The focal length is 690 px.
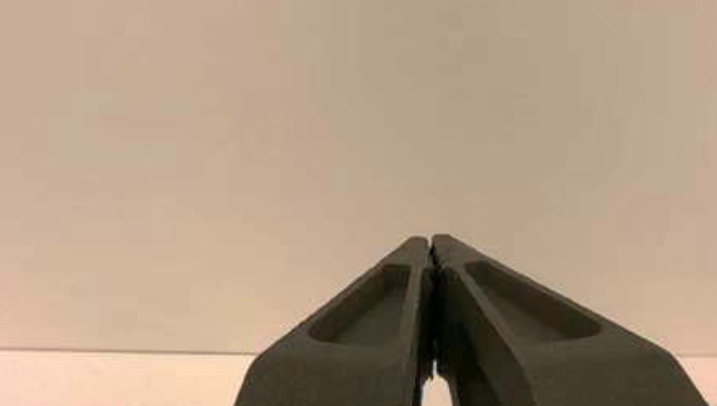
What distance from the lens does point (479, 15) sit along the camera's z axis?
550 mm

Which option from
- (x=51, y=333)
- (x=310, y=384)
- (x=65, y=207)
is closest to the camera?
(x=310, y=384)

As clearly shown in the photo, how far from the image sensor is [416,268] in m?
0.118

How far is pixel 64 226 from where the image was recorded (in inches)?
26.68

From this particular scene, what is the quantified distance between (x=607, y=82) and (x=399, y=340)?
531mm

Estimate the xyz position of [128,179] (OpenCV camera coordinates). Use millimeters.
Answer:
(-211, -23, 648)

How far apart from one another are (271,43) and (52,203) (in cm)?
27.1

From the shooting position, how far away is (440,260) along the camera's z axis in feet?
0.408

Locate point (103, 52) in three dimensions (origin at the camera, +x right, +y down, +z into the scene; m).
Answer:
(-0.222, -0.131, 0.600)

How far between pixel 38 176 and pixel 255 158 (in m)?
0.212

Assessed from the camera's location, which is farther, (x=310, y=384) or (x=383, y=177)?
(x=383, y=177)

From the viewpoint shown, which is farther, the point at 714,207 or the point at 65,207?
the point at 65,207

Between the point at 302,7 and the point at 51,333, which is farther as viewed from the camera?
the point at 51,333

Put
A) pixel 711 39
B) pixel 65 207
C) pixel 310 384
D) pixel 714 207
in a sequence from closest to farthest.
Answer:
pixel 310 384, pixel 711 39, pixel 714 207, pixel 65 207

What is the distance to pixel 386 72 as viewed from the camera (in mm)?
576

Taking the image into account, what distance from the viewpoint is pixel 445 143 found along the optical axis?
59.7 cm

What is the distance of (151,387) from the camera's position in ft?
2.249

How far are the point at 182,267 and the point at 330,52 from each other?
0.851 ft

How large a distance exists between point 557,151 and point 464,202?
0.092 meters

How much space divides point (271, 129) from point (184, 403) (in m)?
0.271

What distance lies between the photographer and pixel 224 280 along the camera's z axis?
680 millimetres

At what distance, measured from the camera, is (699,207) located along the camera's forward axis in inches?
23.75

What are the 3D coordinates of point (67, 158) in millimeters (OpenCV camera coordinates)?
(-268, -42, 647)
